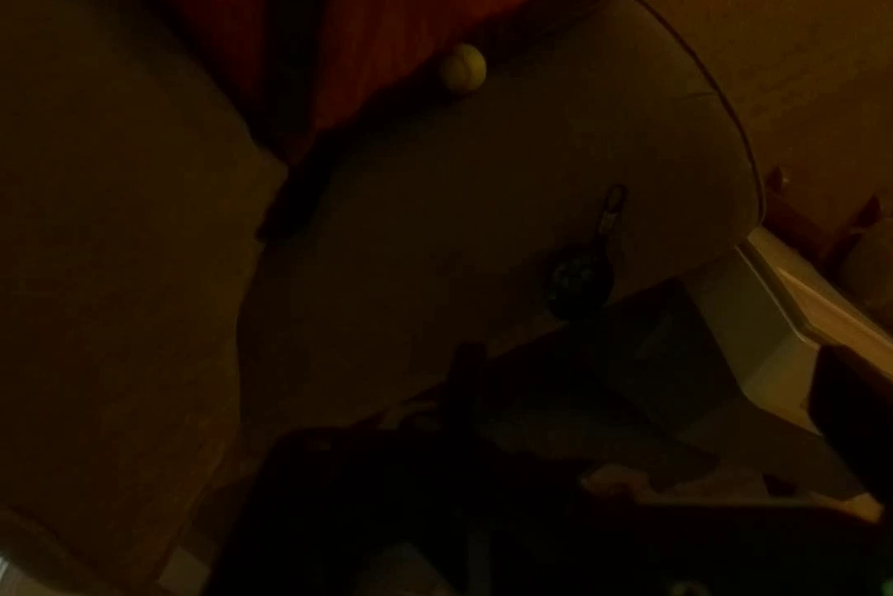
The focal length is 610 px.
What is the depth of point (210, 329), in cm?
60.1
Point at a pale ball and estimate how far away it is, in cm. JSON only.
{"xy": [463, 69], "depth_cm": 76.4}
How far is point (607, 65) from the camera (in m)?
0.751
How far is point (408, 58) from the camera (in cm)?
69.5
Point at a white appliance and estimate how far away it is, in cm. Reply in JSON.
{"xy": [759, 332], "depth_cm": 79.9}
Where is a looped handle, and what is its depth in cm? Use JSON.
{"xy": [613, 203], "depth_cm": 70.1}
